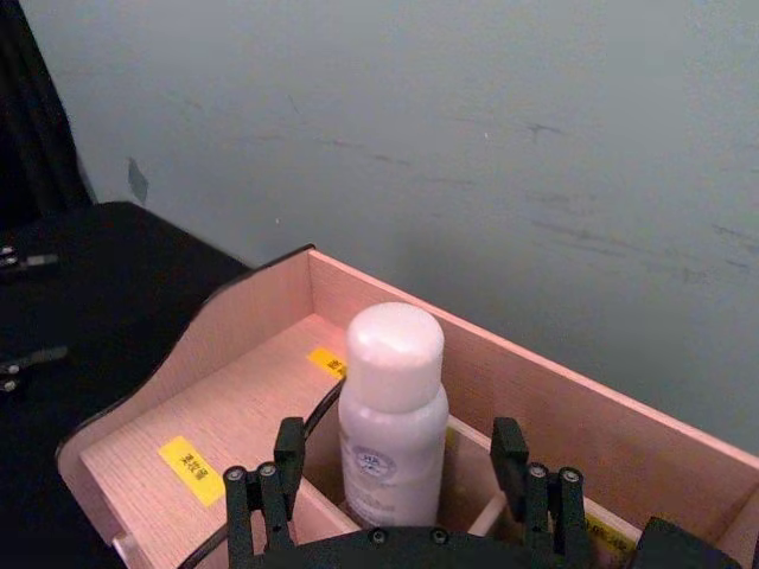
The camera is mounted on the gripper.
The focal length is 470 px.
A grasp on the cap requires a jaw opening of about 0.03 m.
